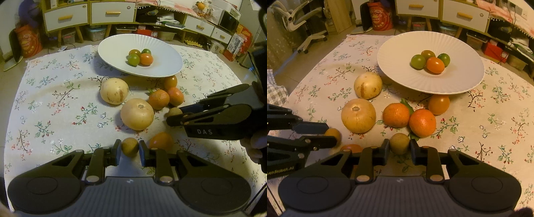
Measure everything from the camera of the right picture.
Please give distance of the big pale melon near x=358, y=115 from the white plate near x=393, y=73. No need to be exact.
=> 0.09 m
Give your best guess for how wide the oranges near x=422, y=122 is. No need to be exact.
=> 0.04 m
Give me the range from the camera to the big pale melon near x=358, y=115. No need to be exact.
=> 0.16 m
